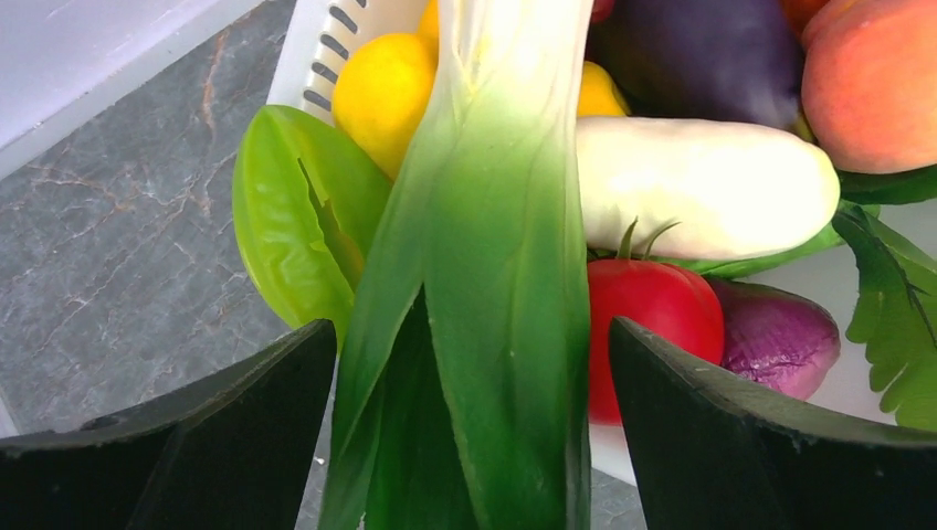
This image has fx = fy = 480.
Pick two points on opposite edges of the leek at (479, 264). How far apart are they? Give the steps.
Real span ≈ 6.3 cm
Endpoints: (366, 264), (585, 265)
Apparent span = √((585 - 366)² + (265 - 264)²) = 219 px
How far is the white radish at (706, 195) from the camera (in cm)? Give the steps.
Real span ≈ 5.3 cm
Endpoints: (704, 258), (709, 121)
Apparent span = √((709 - 704)² + (258 - 121)²) = 137 px
Distance = focal length × real span / apparent span = 480 × 5.3 / 137 = 18.6 cm
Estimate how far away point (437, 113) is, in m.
0.146
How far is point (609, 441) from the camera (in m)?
0.189
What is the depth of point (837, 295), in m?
0.216
